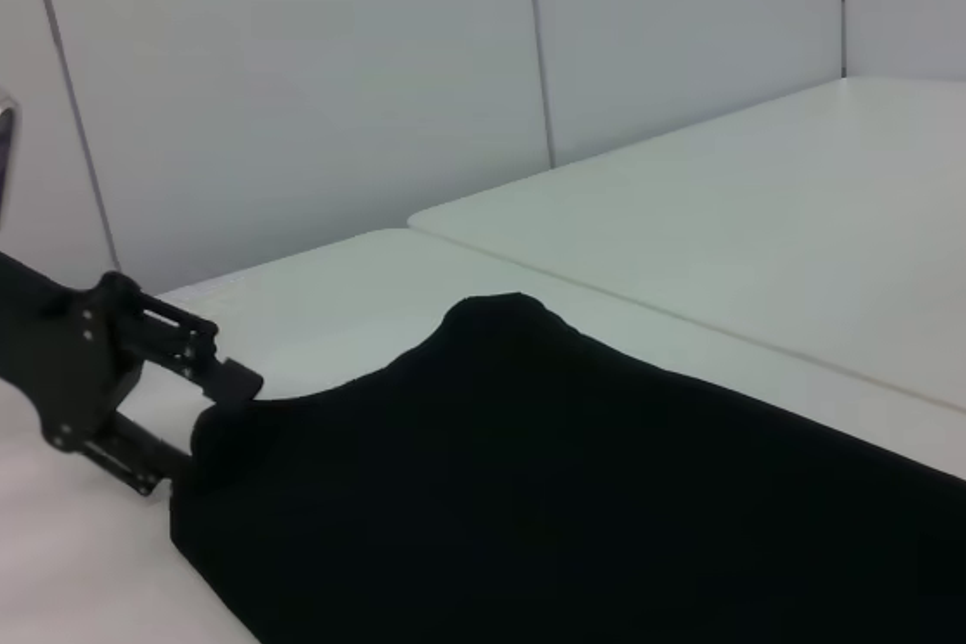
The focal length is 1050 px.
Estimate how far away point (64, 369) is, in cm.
45.6
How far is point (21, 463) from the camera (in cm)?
53.4
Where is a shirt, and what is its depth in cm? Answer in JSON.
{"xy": [605, 495], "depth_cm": 43.0}
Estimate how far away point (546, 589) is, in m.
0.376
